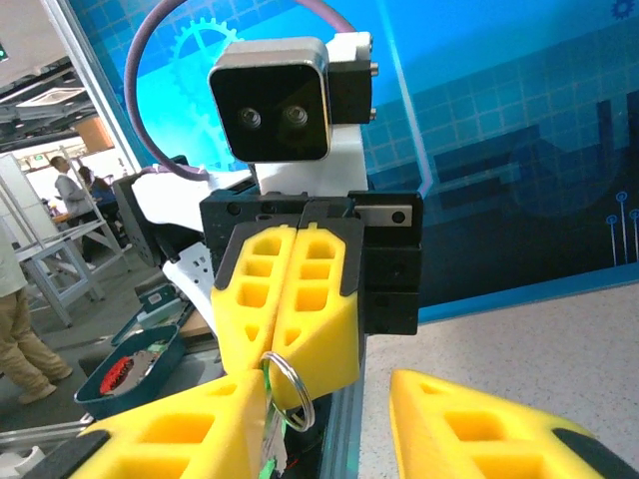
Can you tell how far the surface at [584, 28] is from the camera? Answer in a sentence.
The image puts the surface at [584, 28] at a depth of 58.8 cm.

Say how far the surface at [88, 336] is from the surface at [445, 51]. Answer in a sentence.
The actual distance between the surface at [88, 336] and the surface at [445, 51] is close to 326.7 cm.

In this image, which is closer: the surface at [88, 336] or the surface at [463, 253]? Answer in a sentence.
Of the surface at [88, 336] and the surface at [463, 253], nearest the camera position is the surface at [463, 253].

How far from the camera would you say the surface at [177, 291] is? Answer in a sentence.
By my estimate, the surface at [177, 291] is 108.1 cm from the camera.

